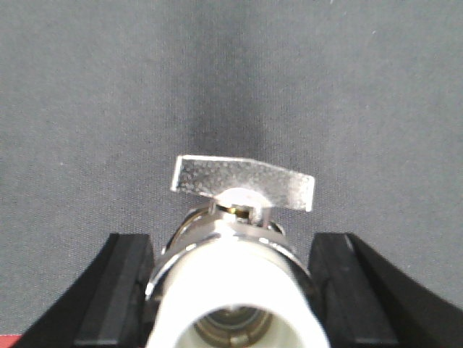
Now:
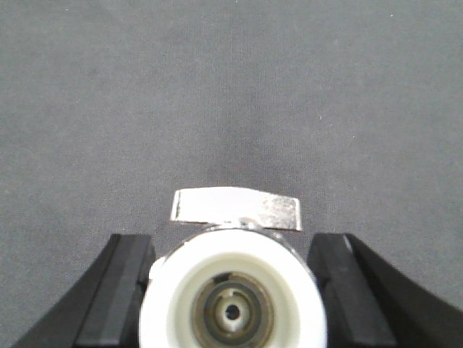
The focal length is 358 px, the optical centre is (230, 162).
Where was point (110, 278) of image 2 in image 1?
on the gripper
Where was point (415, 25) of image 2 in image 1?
out of view
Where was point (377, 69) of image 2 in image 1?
out of view
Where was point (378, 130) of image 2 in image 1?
[408, 26]
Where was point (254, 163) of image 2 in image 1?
[237, 74]
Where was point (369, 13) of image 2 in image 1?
out of view
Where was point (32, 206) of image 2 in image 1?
out of view
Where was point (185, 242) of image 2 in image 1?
moved
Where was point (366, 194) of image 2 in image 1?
[381, 118]
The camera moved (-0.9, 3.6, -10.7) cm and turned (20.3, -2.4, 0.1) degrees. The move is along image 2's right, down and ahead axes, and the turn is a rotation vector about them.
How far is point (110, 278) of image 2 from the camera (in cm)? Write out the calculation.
Same point in image 1: it moves with the camera, so can't triangulate
Estimated depth: about 8.9 cm
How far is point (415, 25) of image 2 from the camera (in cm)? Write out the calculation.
Same point in image 1: out of view, so can't triangulate
Estimated depth: about 52.9 cm
